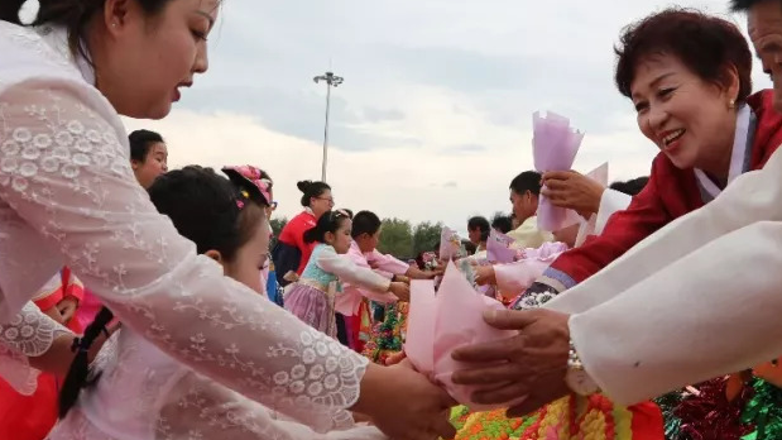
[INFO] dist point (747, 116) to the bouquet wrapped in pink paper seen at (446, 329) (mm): 791
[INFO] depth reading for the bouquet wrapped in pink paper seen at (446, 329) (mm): 1254
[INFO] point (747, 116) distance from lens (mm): 1753
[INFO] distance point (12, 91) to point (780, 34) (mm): 867
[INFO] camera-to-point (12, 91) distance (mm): 1059
